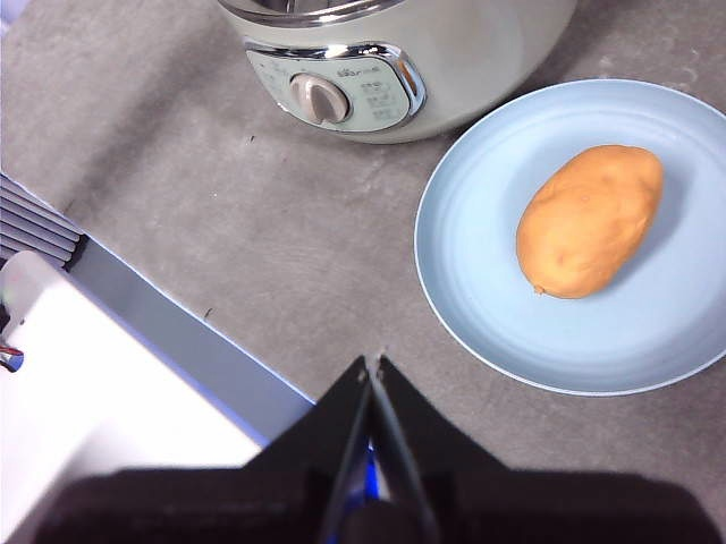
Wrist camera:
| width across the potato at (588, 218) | 6 cm |
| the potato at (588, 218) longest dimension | 9 cm |
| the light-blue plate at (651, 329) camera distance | 29 cm |
